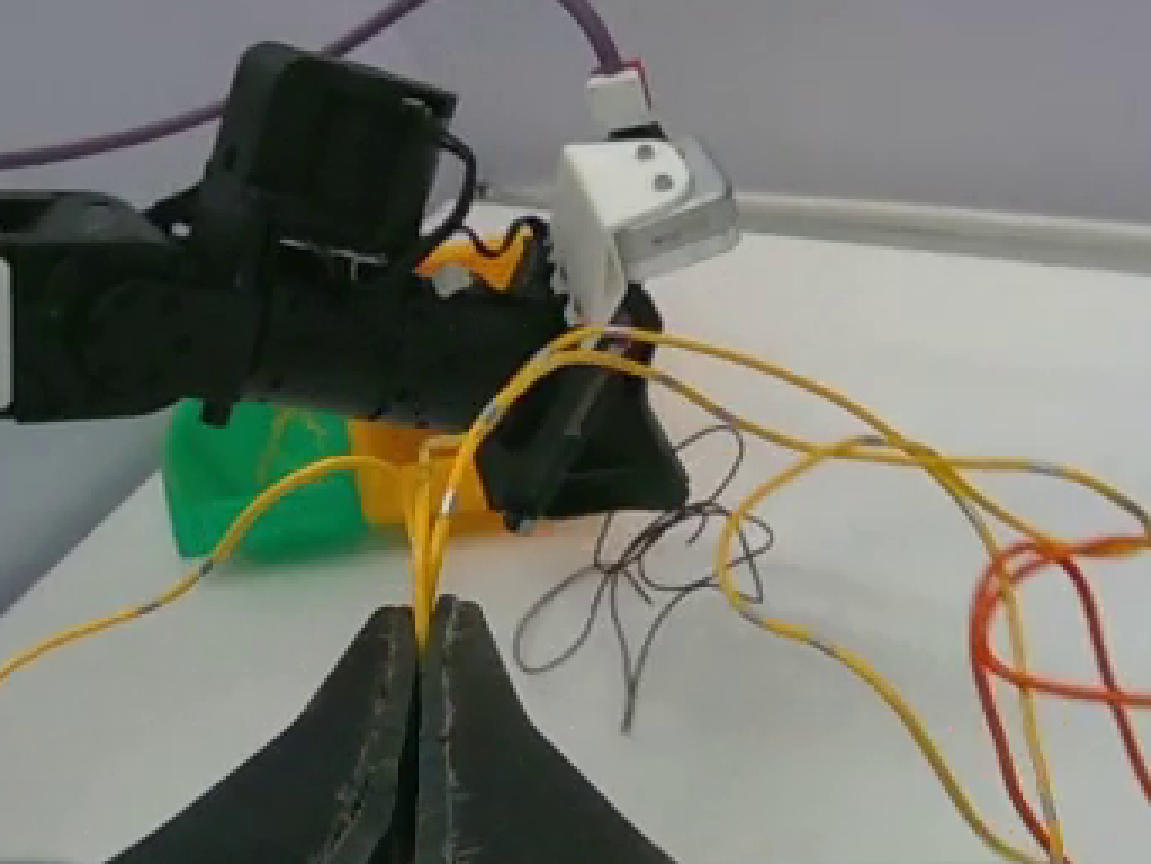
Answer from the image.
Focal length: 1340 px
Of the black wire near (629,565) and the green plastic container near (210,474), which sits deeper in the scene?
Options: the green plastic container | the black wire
the green plastic container
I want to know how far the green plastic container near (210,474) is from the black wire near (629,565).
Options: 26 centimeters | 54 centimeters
26 centimeters
